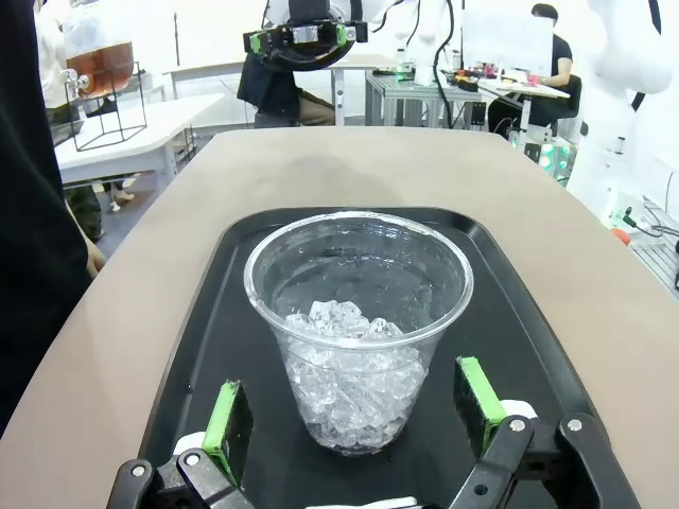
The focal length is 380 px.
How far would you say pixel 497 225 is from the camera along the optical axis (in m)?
0.41

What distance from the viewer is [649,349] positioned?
255 millimetres

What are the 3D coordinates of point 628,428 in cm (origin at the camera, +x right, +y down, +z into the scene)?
(19.3, 10.5, 19.8)

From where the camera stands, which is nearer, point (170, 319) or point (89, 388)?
point (89, 388)

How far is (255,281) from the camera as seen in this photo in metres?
0.15

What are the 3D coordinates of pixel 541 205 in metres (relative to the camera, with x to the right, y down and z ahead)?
(0.260, -0.095, 0.465)

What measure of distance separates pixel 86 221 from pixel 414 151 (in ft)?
7.24

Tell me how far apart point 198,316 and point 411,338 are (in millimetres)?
196

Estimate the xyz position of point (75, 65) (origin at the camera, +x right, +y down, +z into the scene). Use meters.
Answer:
(-0.563, -0.436, 0.557)

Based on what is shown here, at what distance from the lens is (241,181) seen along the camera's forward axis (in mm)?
502

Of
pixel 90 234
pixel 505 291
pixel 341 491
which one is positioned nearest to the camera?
pixel 341 491

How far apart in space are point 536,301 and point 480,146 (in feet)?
1.53

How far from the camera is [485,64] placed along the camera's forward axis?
2.15 meters

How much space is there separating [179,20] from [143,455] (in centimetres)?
418.1

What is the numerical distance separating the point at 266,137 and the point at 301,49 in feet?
0.89

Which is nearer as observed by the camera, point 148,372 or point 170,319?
point 148,372

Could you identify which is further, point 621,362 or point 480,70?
point 480,70

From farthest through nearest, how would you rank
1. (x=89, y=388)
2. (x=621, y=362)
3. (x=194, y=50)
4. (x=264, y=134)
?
(x=194, y=50)
(x=264, y=134)
(x=621, y=362)
(x=89, y=388)

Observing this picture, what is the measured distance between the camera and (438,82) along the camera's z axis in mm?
2012

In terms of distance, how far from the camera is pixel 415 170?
0.54 meters

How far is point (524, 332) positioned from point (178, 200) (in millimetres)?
424

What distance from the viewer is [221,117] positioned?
3598 mm

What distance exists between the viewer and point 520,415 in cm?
10.1
